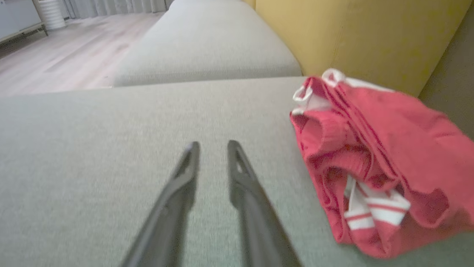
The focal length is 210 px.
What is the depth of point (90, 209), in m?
0.204
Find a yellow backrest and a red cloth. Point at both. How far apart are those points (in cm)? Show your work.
Yellow backrest: at (364, 16), depth ≈ 44.4 cm
Red cloth: at (381, 139), depth ≈ 16.7 cm
Difference across the image ≈ 32.4 cm
Depth difference = 44.4 - 16.7 = 27.7 cm
Distance = √(difference across the image² + depth difference²) = √(32.4² + 27.7²) = 42.6 cm
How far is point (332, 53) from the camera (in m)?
0.518
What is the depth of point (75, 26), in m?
2.876
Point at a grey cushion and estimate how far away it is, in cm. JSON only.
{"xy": [211, 41], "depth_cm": 65.8}
